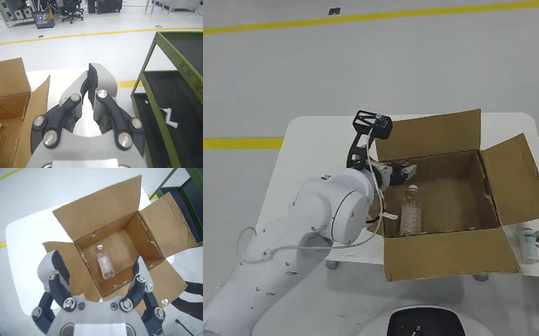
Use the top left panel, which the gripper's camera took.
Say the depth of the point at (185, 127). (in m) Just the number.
0.59
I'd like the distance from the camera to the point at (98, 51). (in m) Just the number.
1.73
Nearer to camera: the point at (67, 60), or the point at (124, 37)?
point at (67, 60)
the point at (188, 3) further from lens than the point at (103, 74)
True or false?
True
